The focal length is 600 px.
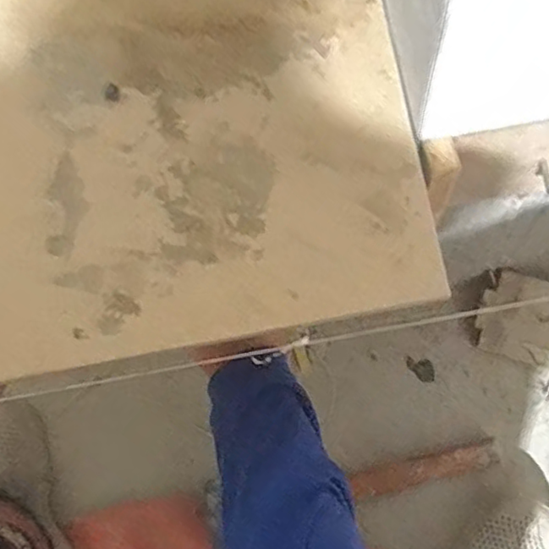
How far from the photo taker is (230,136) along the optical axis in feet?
1.272

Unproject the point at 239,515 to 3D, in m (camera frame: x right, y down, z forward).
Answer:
(-0.021, 0.145, 0.351)

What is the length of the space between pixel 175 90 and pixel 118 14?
0.213 ft

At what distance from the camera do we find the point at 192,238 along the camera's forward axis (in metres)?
0.370

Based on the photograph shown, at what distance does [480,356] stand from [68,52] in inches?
20.59

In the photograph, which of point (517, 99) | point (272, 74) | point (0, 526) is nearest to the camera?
point (517, 99)

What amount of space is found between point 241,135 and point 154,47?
0.267ft

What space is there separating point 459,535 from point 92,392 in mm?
456

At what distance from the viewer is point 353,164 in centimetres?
37.3

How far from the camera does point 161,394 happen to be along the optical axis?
739 mm

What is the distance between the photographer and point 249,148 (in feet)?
1.258

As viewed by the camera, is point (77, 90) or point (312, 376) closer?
point (77, 90)

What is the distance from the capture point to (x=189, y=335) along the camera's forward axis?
35.3 centimetres

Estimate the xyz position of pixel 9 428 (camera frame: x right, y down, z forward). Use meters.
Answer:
(-0.300, 0.178, 0.705)

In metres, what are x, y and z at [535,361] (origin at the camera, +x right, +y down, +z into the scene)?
(0.308, 0.102, 0.678)

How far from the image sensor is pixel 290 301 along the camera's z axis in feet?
1.153

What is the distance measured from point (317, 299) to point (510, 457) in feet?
1.416

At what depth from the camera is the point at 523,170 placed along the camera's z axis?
0.425 m

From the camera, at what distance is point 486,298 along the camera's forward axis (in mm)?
682

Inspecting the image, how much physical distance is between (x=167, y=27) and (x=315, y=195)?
0.146m

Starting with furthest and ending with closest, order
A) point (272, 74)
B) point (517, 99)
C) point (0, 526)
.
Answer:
point (0, 526), point (272, 74), point (517, 99)

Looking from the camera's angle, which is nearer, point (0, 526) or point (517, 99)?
point (517, 99)

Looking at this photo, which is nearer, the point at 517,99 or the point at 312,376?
the point at 517,99
